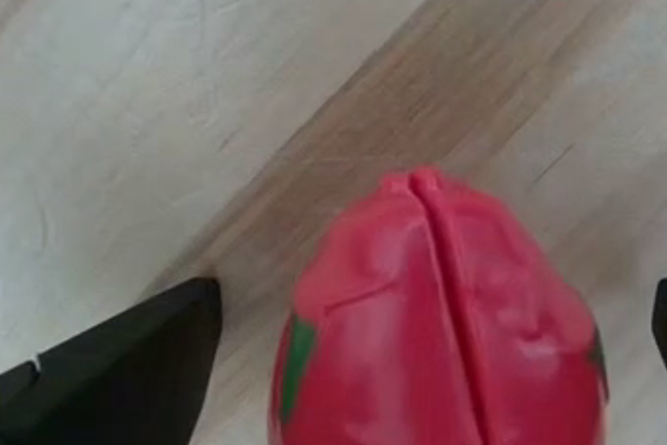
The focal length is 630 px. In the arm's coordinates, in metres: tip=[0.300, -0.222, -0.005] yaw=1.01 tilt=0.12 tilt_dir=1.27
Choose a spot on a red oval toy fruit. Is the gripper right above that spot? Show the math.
Red oval toy fruit: at (435, 414)
Going straight down, the gripper lands at: (440, 314)
Error right in the picture ≈ -0.008 m
Error up in the picture ≈ 0.008 m, after correcting for the viewing angle (in raw pixels, the point is below the landing spot)
Picture right, in the arm's axes = (cos(yaw), sin(yaw)) = (cos(1.01), sin(1.01)) = (0.532, 0.847)
Picture up, in the arm's axes = (-sin(yaw), cos(yaw)) = (-0.847, 0.532)
Move = error right · picture right + error up · picture up = -0.008 · (0.532, 0.847) + 0.008 · (-0.847, 0.532) = (-0.011, -0.003) m
New position = tip + move = (0.300, -0.222) + (-0.011, -0.003) = (0.289, -0.225) m
Length of the move = √((-0.011)² + (-0.003)²) = 0.011 m
Lined up (within 0.02 m)? 0.011 < 0.02, so yes
